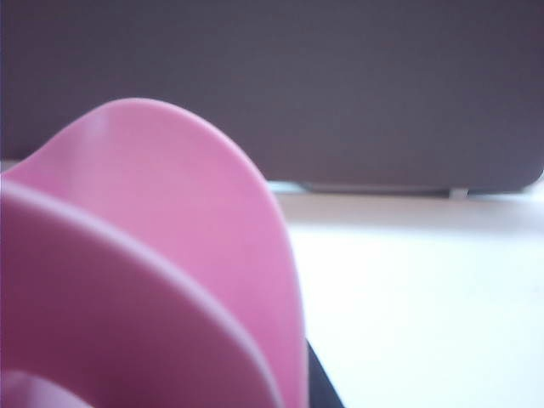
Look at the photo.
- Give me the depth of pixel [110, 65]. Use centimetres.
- Approx. 52.0 centimetres.
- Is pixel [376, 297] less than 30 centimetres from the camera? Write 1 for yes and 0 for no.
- 0
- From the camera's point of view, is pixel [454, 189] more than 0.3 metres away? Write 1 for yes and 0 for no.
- 1
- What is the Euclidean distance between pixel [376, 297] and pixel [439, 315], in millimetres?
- Approx. 57 millimetres.
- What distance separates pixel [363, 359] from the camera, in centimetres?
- Approx. 30.8 centimetres.
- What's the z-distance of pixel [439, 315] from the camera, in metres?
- Approx. 0.353 metres.
